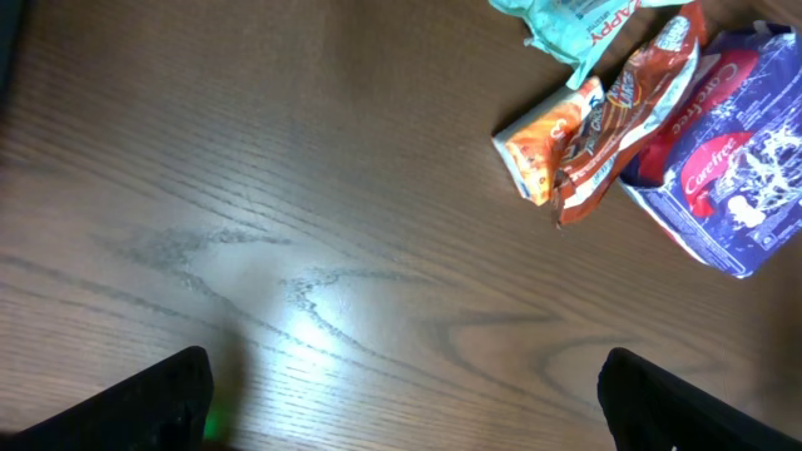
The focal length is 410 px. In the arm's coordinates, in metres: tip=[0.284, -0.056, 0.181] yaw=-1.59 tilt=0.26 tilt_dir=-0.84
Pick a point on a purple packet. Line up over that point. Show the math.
Purple packet: pixel (711, 177)
Spot straight below the gripper: (349, 197)
Error right in the image ≈ 0.220 m
Error up in the image ≈ 0.020 m
Image right, in the arm's axes = (cos(yaw), sin(yaw)) = (cos(-1.59), sin(-1.59)) = (-0.019, -1.000)
Image up, in the arm's axes = (-sin(yaw), cos(yaw)) = (1.000, -0.019)
Move = error right × image right + error up × image up = 0.220 × (-0.019, -1.000) + 0.020 × (1.000, -0.019) = (0.016, -0.220) m
Target = tip + move = (0.284, -0.056) + (0.016, -0.220) = (0.300, -0.276) m
Length of the move = √(0.016² + (-0.220)²) = 0.221 m
Lined up to begin with (within 0.02 m)? 0.221 ≥ 0.02, so no
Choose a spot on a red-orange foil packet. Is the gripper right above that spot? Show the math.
Red-orange foil packet: pixel (624, 119)
Spot straight below the gripper: (349, 197)
Error right in the image ≈ 0.165 m
Error up in the image ≈ 0.054 m
Image right, in the arm's axes = (cos(yaw), sin(yaw)) = (cos(-1.59), sin(-1.59)) = (-0.019, -1.000)
Image up, in the arm's axes = (-sin(yaw), cos(yaw)) = (1.000, -0.019)
Move = error right × image right + error up × image up = 0.165 × (-0.019, -1.000) + 0.054 × (1.000, -0.019) = (0.051, -0.166) m
Target = tip + move = (0.284, -0.056) + (0.051, -0.166) = (0.335, -0.222) m
Length of the move = √(0.051² + (-0.166)²) = 0.174 m
Lined up (within 0.02 m)? 0.174 ≥ 0.02, so no
